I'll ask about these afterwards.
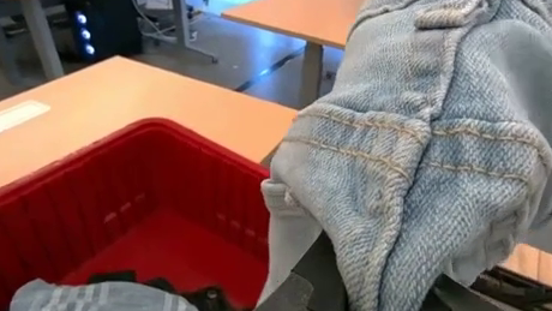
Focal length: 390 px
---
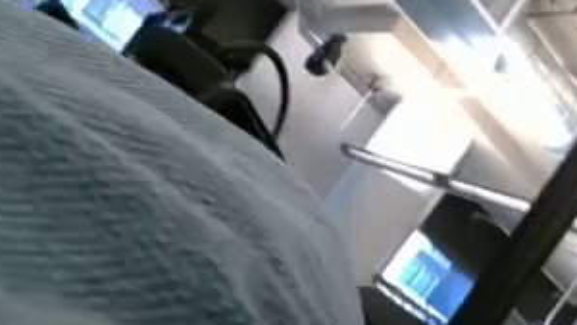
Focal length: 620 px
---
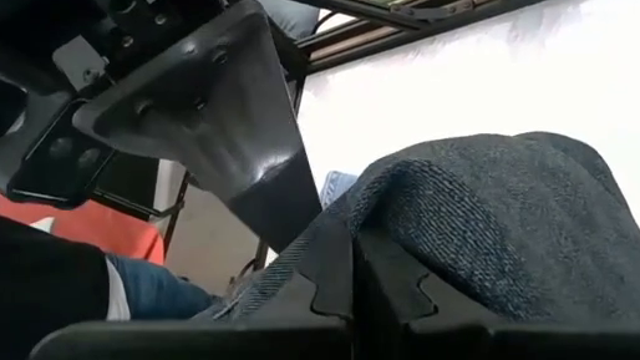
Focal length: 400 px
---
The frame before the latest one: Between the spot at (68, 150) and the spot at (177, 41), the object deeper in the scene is the spot at (177, 41).
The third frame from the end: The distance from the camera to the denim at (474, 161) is 7.4 centimeters.
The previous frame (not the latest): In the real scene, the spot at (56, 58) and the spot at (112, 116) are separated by 1.4 centimeters, point to point.
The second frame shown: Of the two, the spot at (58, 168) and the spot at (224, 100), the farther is the spot at (224, 100).
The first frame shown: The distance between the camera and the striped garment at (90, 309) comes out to 42.7 centimeters.
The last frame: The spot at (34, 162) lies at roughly 13.4 centimeters from the camera.
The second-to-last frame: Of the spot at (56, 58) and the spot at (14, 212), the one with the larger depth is the spot at (56, 58).
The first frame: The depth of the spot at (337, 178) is 8.6 centimeters.
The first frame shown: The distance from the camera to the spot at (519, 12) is 8.4 centimeters.
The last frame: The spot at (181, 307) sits 98.6 centimeters from the camera.
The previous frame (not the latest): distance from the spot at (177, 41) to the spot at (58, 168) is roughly 30.0 centimeters
